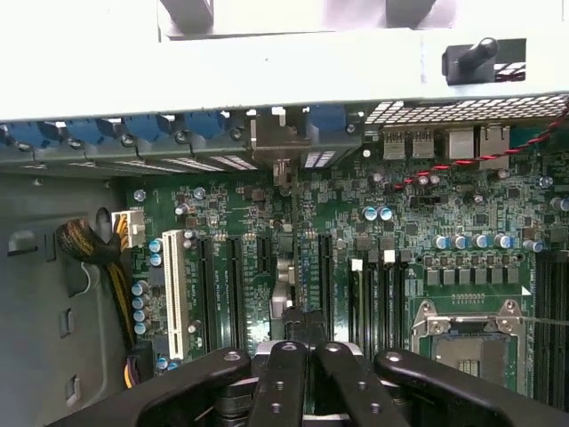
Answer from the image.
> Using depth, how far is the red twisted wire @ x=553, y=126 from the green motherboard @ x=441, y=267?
roughly 10.7 cm
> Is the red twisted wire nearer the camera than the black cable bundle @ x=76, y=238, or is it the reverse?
The black cable bundle is nearer.
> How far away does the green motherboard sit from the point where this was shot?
The camera is 23.3 cm from the green motherboard.
